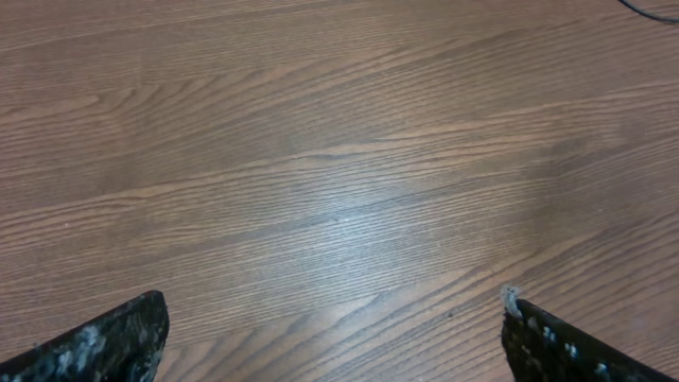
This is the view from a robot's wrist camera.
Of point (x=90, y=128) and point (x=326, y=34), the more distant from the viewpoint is point (x=326, y=34).
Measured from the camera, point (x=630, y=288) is 35.6 centimetres away.
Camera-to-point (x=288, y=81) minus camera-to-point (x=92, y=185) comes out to 6.1 centimetres.
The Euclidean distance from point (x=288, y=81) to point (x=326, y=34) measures 8.6 centimetres.
